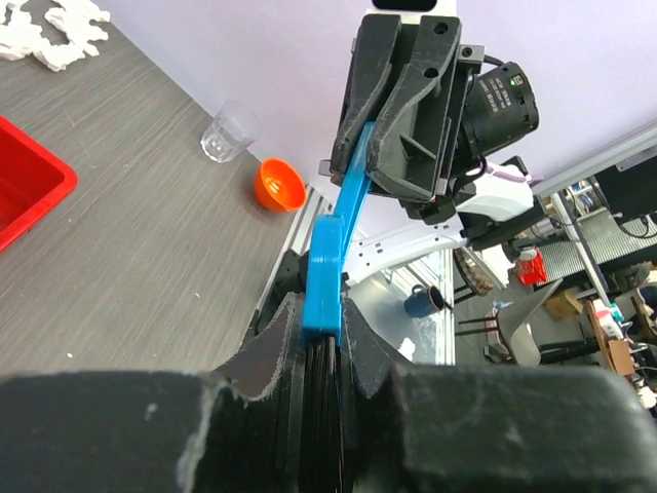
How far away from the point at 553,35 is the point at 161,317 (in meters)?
0.747

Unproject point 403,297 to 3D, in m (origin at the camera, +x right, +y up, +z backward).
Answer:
(0.186, -0.121, -1.010)

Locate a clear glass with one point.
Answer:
(228, 134)

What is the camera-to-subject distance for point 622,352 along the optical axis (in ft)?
9.929

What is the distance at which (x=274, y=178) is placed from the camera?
80.1 centimetres

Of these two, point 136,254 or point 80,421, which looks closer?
point 80,421

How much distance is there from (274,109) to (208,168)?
18.9cm

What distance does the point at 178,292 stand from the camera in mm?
579

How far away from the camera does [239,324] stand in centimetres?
63.3

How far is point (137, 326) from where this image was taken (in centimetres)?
51.7

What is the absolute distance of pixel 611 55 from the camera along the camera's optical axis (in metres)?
0.657

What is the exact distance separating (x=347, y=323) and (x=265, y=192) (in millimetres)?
657

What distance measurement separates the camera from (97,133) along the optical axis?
1.940ft

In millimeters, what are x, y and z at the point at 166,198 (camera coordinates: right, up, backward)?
(-256, 79, -633)

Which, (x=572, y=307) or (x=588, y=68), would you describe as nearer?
(x=588, y=68)

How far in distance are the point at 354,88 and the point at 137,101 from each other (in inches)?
23.74

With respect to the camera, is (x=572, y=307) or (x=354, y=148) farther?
(x=572, y=307)

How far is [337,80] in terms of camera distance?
0.742 metres
